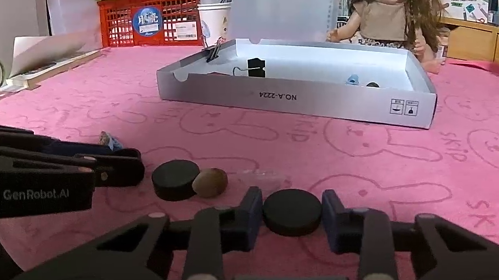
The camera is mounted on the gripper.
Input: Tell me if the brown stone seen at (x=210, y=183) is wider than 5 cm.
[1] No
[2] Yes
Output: 1
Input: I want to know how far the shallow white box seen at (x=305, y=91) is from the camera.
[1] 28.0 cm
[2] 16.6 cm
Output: 1
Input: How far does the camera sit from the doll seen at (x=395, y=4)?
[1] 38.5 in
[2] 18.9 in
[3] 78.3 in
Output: 2
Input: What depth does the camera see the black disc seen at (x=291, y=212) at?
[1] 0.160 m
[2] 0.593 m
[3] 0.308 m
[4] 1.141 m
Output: 1
